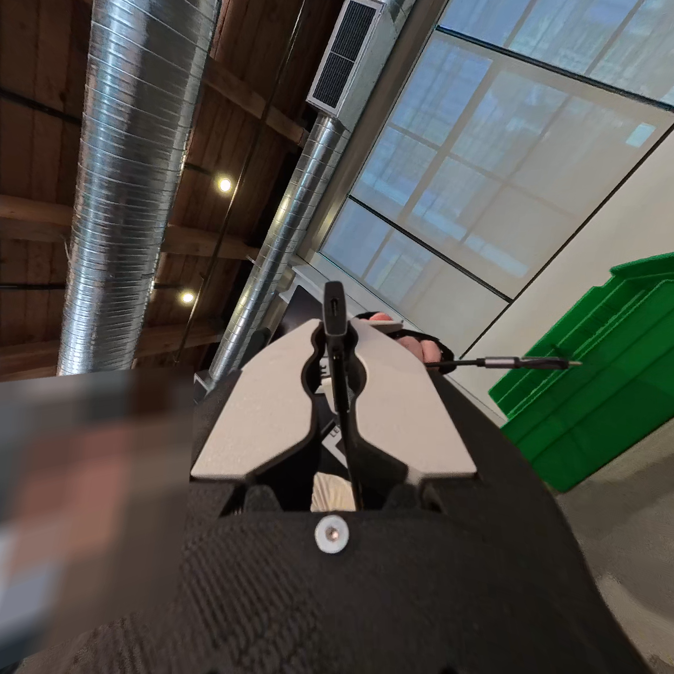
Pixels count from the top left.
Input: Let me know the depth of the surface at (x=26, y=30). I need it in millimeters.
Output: Roughly 1429 millimeters.
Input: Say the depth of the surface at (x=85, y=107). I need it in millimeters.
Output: It's roughly 1344 millimeters from the lens.
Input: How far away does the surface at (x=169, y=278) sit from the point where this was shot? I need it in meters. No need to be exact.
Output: Estimated at 2.90 meters.
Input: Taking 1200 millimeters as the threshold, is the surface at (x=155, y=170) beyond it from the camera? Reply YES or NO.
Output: YES
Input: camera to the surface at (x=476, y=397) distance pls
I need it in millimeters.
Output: Depth: 2739 millimeters.
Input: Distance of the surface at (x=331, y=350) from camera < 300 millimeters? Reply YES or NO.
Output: YES
